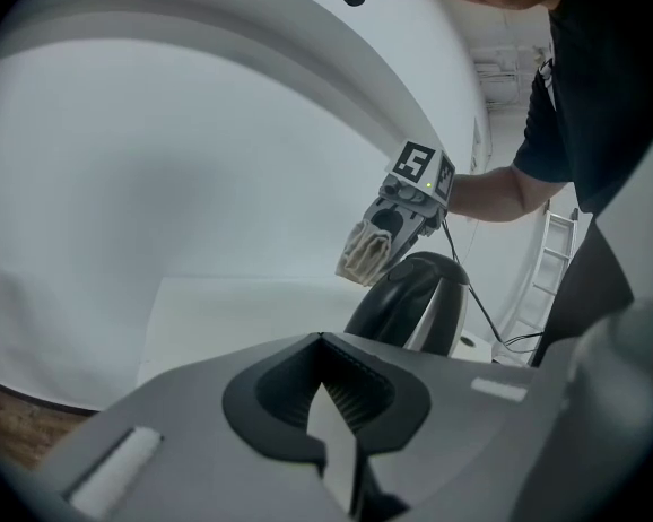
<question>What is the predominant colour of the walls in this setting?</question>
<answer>White</answer>
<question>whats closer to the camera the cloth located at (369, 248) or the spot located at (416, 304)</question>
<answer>The spot located at (416, 304)</answer>
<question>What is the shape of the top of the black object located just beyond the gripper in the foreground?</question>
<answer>The top of the black object is rounded.</answer>
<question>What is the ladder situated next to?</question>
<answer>A white wall</answer>
